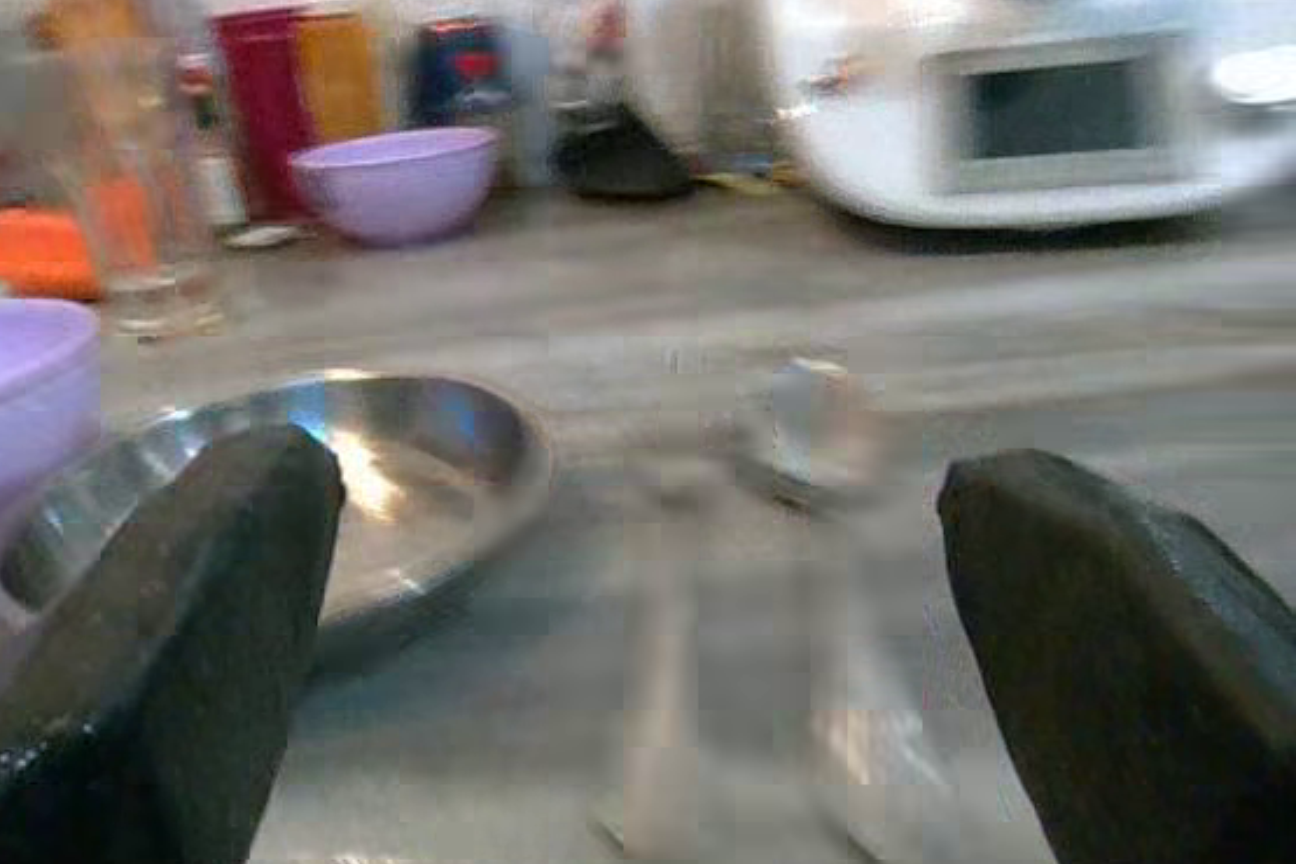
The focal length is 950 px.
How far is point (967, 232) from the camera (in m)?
0.525
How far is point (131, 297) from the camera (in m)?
0.513
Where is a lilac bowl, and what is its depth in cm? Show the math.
Location: (391, 190)
Edge pixels: (311, 202), (493, 172)
Apparent size = √((493 − 311)² + (202 − 172)²) = 184 px
Actual size ≈ 12.7 cm
Depth = focal length × actual size / apparent size = 950 × 12.7 / 184 = 65.6 cm
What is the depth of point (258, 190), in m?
0.765
